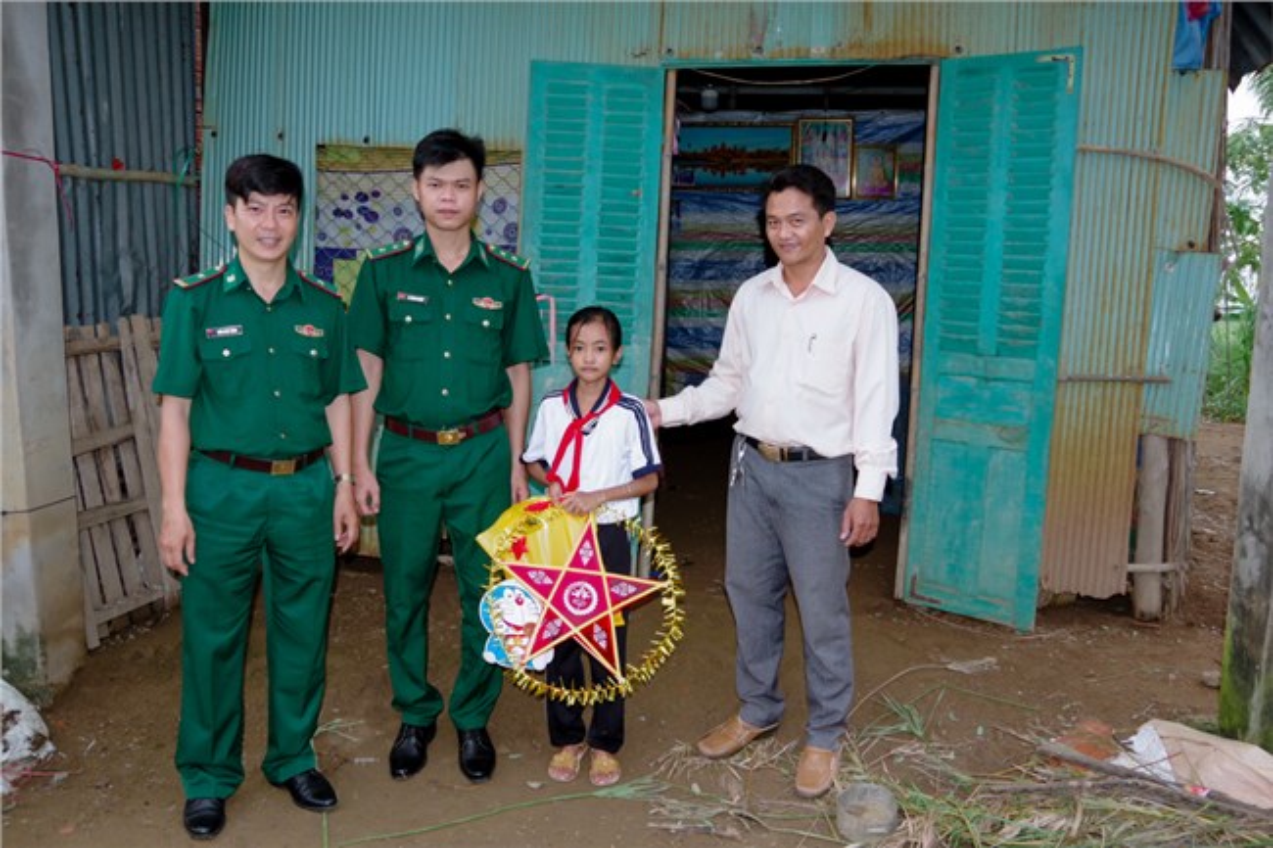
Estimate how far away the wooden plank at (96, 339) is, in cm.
441.0
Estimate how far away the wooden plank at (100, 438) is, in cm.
443.4
